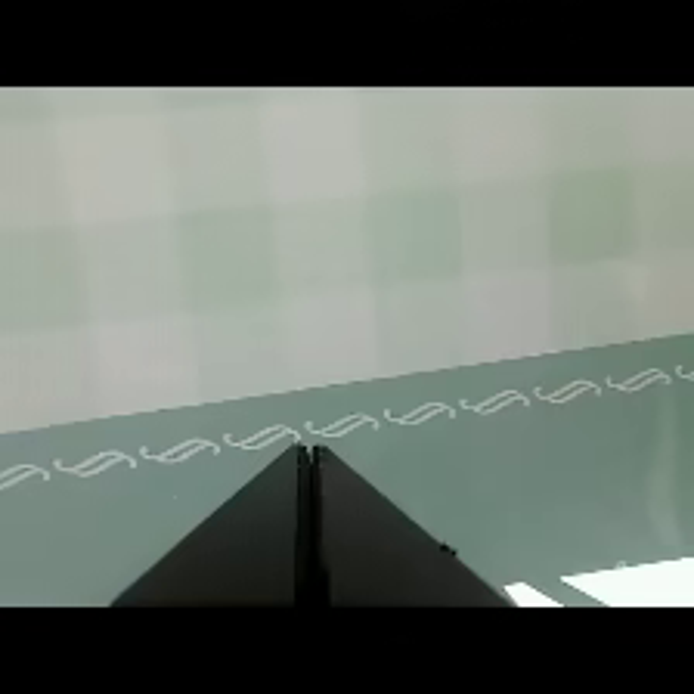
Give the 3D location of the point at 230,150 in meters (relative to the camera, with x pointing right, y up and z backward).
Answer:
(-0.036, 0.082, -0.293)

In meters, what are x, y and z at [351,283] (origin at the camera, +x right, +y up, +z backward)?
(0.012, 0.032, -0.310)

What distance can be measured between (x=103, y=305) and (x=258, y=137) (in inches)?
3.56

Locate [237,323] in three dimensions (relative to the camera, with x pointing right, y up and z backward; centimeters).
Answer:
(-3.5, 1.4, -30.5)

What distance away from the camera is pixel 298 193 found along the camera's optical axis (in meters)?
0.301

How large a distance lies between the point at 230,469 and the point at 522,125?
7.46 inches

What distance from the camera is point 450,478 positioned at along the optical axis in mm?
332

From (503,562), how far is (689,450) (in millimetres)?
103

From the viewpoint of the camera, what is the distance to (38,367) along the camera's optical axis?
0.294 m

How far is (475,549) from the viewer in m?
0.341

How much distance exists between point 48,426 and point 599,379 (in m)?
0.240

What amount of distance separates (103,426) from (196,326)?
0.055 m

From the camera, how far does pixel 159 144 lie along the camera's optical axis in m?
0.288

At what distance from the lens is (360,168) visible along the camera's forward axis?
0.997ft

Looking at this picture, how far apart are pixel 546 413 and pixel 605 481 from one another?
46 mm

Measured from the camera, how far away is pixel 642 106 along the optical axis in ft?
1.045

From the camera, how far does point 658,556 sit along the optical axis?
359 mm

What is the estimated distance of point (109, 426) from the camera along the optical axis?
0.303 meters
